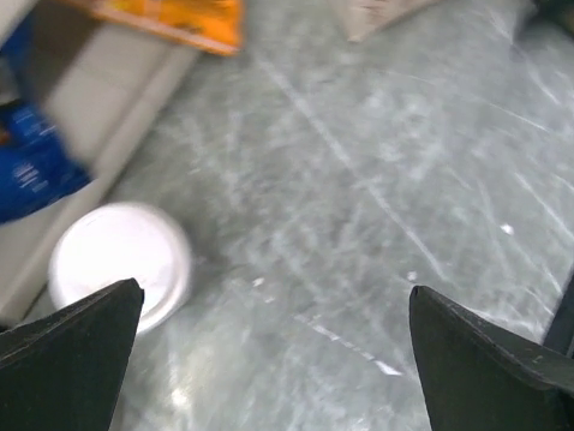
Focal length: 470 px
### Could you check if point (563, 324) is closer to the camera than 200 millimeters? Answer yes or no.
No

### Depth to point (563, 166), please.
470 millimeters

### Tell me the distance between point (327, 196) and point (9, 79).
279 millimeters

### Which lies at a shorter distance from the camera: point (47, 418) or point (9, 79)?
Point (47, 418)

